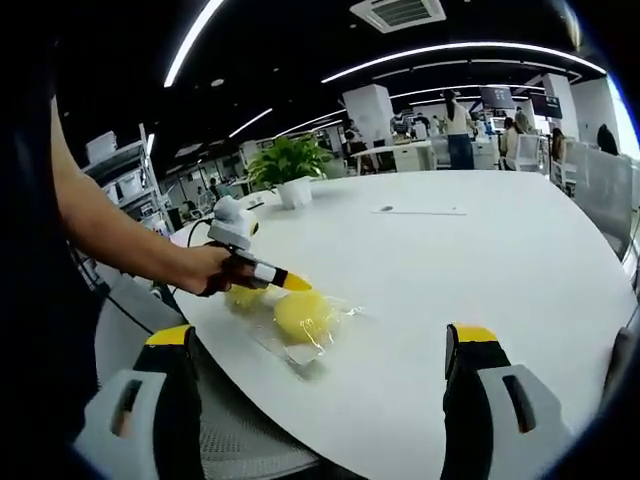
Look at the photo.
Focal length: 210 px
Input: Depth to the round yellow silicone block @ (302, 316), please. Use millimeters. Say it as you would aloud.
Output: Two hundred fifty-six millimetres
Input: which one is more distant the spot at (496, 233) or the small grey disc @ (384, 209)
Output: The small grey disc @ (384, 209)
Input: Let me know the depth of the potted plant @ (290, 165). Use millimeters. Say it as you would aloud.
Output: Eight hundred forty-three millimetres
Input: For this image, determine the depth of the spot at (475, 156). Use millimeters. Say it as you would aloud.
Output: Two thousand one hundred ninety-one millimetres
Input: What's the as-the-crow-flies distance from the potted plant @ (290, 165) to the round yellow silicone block @ (302, 316) (millimeters)? Say it as you would aloud.
Output: Seven hundred eighteen millimetres
Input: Which is closer: the spot at (414, 264), the spot at (341, 66)?
Output: The spot at (414, 264)
